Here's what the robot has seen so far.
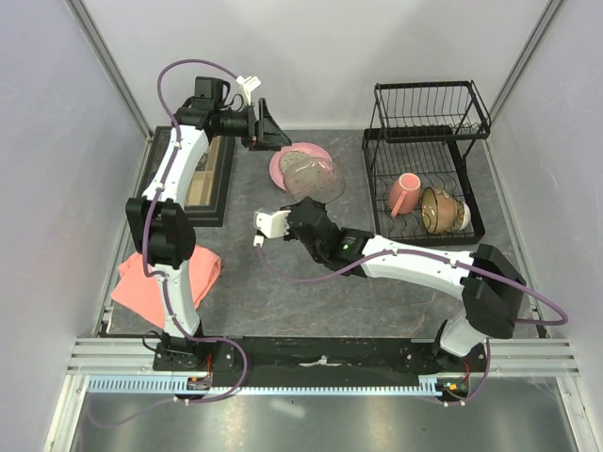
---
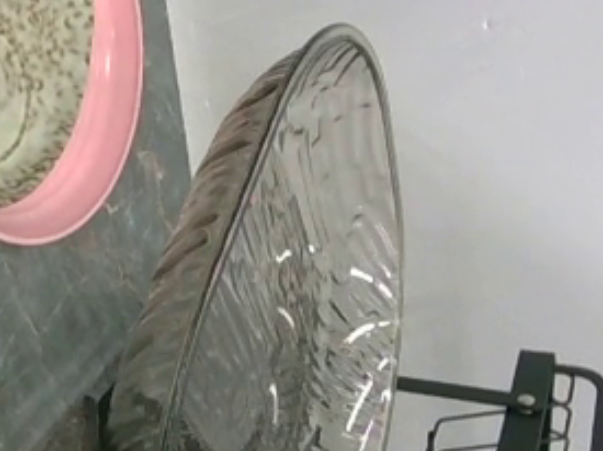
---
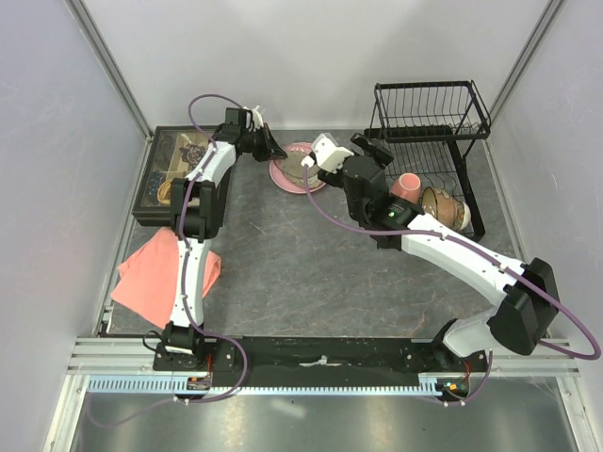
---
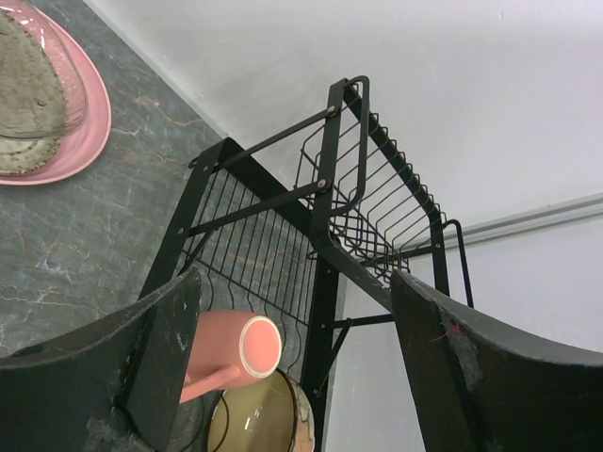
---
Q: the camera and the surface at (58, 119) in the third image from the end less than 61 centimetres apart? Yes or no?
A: yes
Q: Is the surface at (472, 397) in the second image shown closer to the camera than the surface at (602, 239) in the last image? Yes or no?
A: yes
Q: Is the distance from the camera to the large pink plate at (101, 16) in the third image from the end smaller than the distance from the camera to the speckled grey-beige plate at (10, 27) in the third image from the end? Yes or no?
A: no
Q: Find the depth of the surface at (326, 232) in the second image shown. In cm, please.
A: 21.2
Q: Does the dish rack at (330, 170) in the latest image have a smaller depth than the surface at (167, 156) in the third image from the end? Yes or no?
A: yes
